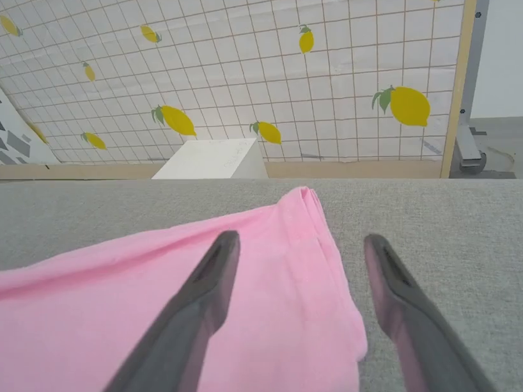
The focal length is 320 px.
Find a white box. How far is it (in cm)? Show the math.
Location: (213, 159)
Opposite edges: (170, 159), (262, 158)
Apparent size = √((262 - 170)² + (159 - 158)²) = 92 px
True size ≈ 24.3 cm
Distance = focal length × true size / apparent size = 320 × 24.3 / 92 = 84.5 cm
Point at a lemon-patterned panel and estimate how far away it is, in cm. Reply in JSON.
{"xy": [265, 66], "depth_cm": 69.1}
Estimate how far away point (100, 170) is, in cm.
107.9
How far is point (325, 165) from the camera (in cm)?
82.6
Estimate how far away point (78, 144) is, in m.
1.022
